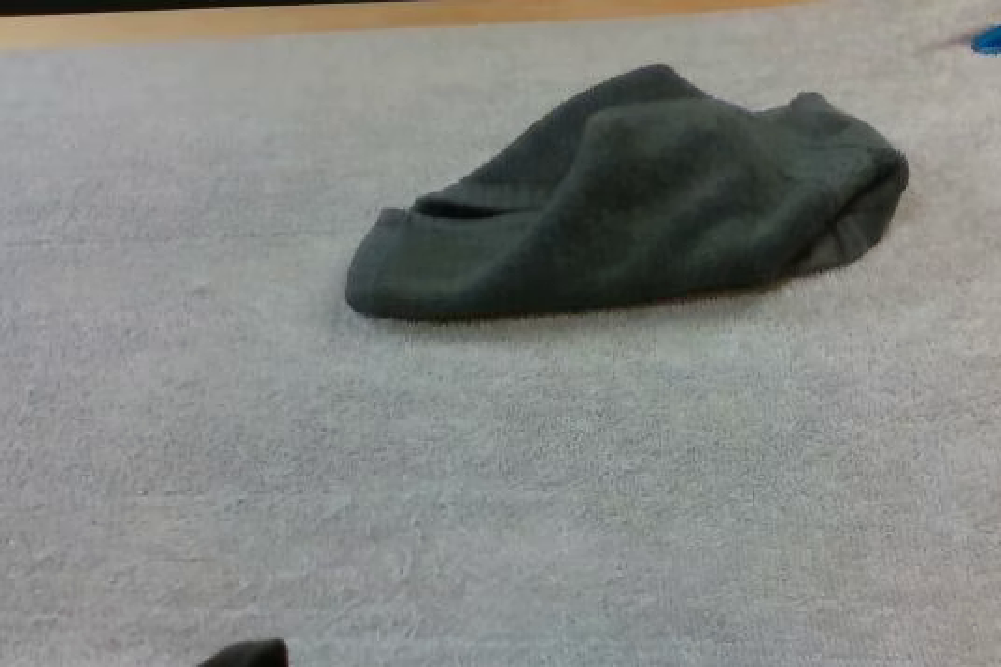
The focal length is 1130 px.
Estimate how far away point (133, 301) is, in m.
0.573
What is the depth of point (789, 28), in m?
0.667
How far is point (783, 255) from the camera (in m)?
0.505
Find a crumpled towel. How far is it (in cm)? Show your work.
Pixel: (626, 195)
Edge pixels: (373, 224), (896, 149)
Size in pixels = sqrt((896 - 373)**2 + (224 - 149)**2) = 528 px
Physical size ~ 25.0 cm
Depth = focal length * physical size / size in pixels = 1130 * 25.0 / 528 = 53.5 cm
